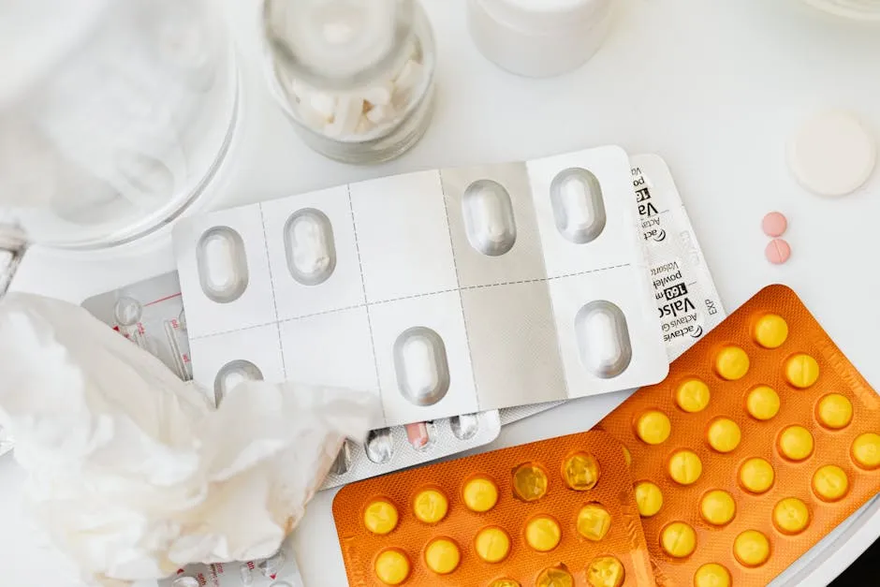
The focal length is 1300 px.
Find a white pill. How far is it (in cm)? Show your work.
Pixel: (421, 366)
Endpoints: (415, 327), (428, 404)
Span in pixels = √((428 − 415)² + (404 − 327)²) = 78 px
Physical span ≈ 2.1 cm
Distance from the camera = focal length × physical span ÷ span in pixels = 1300 × 2.1 ÷ 78 = 35.0 cm
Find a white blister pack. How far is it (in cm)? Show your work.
Pixel: (432, 286)
Endpoints: (185, 293), (646, 282)
Span in pixels = √((646 − 185)² + (293 − 282)²) = 461 px
Physical span ≈ 12.5 cm
Distance from the camera = focal length × physical span ÷ span in pixels = 1300 × 12.5 ÷ 461 = 35.2 cm
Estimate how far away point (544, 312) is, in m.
0.353
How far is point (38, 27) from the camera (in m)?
0.291
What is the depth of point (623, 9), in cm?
36.7
